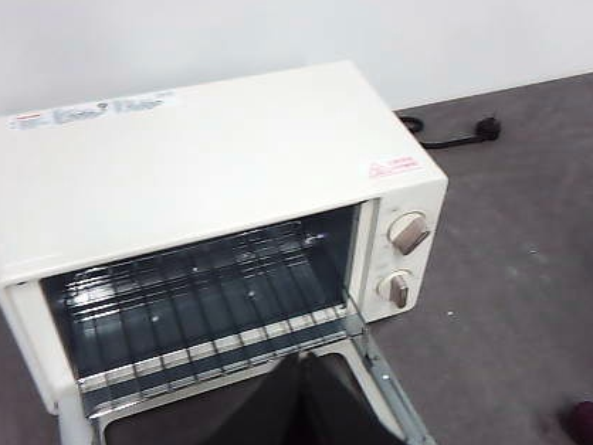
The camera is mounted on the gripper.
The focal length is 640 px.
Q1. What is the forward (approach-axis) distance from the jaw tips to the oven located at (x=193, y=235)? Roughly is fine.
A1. 35 centimetres

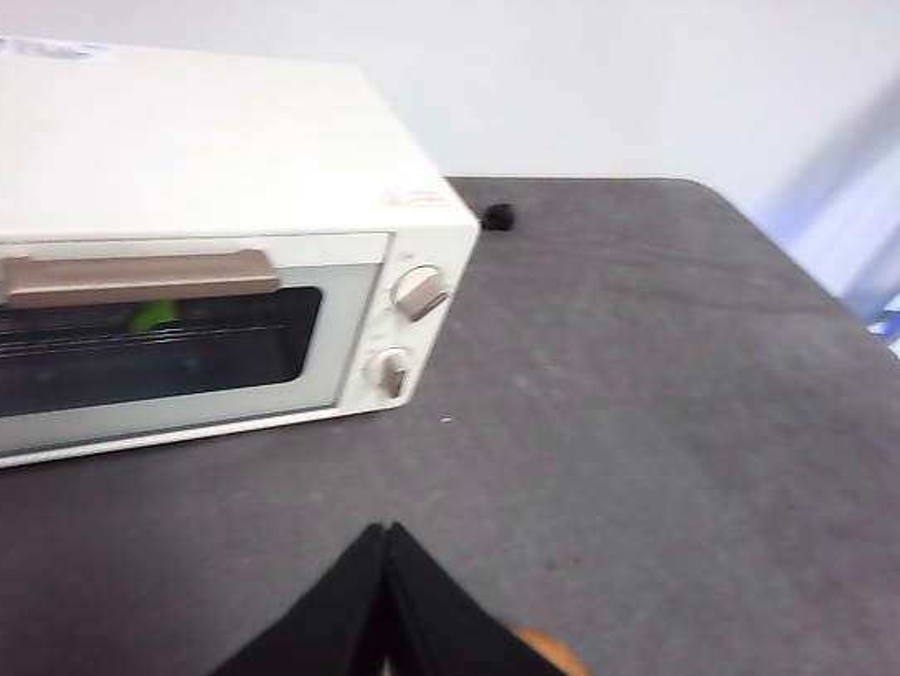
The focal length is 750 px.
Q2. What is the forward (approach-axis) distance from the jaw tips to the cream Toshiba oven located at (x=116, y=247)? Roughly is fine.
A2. 28 centimetres

